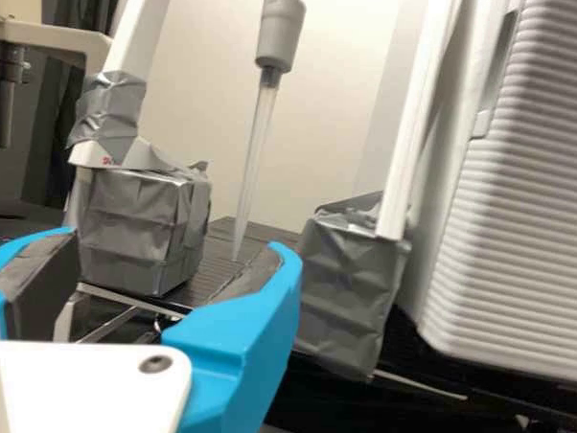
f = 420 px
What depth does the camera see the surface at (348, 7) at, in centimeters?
96.2
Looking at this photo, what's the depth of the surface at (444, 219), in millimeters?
333
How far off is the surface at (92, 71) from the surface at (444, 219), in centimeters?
34.3
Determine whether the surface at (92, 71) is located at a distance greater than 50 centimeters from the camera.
nope
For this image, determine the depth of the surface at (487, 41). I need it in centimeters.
31.7
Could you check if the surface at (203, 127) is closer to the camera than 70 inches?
yep
